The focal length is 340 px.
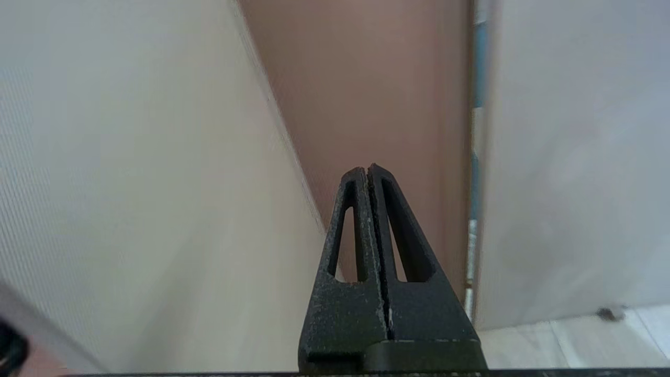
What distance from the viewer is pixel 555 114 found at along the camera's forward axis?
0.449 metres

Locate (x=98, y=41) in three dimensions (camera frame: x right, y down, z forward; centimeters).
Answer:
(-15.2, -9.7, 21.6)

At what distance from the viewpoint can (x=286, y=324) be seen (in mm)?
428

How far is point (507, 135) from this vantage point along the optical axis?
0.477 m

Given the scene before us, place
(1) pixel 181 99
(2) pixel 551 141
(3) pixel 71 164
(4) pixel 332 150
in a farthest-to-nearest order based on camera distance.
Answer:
(4) pixel 332 150
(2) pixel 551 141
(1) pixel 181 99
(3) pixel 71 164

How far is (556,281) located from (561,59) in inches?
20.99

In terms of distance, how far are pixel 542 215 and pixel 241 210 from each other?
1.653 ft

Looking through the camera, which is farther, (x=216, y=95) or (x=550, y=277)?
(x=550, y=277)

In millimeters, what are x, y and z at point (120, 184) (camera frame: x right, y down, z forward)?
(-136, -6, 214)

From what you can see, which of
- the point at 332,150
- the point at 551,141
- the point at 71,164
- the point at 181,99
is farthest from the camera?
the point at 332,150

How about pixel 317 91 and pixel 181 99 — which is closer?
pixel 181 99

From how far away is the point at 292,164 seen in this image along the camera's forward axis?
57.3cm

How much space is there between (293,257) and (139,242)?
0.287 meters

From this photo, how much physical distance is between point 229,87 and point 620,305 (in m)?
0.971

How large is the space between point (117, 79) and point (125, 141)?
42 millimetres

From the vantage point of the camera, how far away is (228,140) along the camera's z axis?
36.6 cm

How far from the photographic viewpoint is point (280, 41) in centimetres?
52.2

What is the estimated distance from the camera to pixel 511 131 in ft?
1.546

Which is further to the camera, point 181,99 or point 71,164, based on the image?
point 181,99

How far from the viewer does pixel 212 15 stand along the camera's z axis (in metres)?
0.382

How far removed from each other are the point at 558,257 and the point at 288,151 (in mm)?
570

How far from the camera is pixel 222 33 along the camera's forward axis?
39.8cm

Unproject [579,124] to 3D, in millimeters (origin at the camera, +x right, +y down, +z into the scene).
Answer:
(329, -93, 456)
